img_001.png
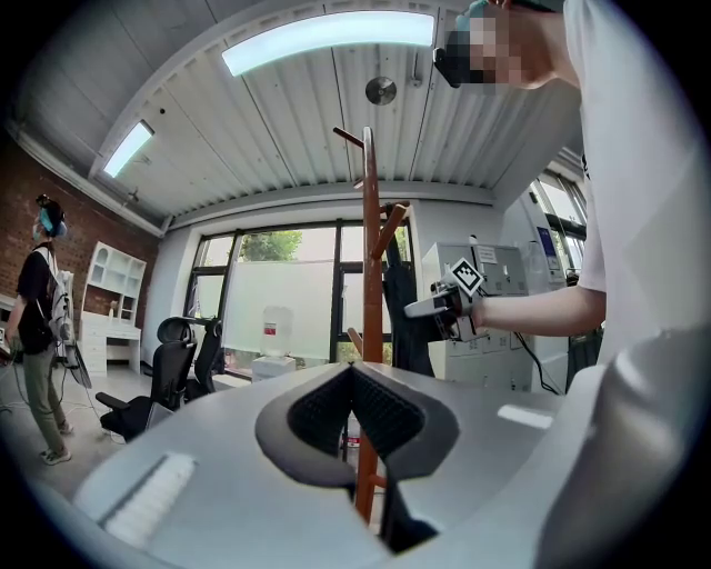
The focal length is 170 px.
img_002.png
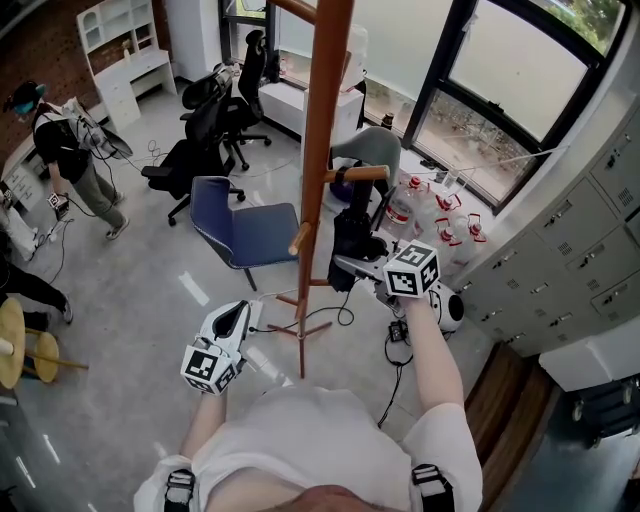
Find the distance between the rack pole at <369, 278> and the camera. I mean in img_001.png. around 28 cm
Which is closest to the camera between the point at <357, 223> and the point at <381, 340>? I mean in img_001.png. the point at <381, 340>
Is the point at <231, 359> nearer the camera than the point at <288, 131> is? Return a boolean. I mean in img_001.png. false
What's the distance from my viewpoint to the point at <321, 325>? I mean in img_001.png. around 198 cm
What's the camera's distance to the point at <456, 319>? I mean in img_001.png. around 28 cm
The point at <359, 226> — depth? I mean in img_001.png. around 229 cm
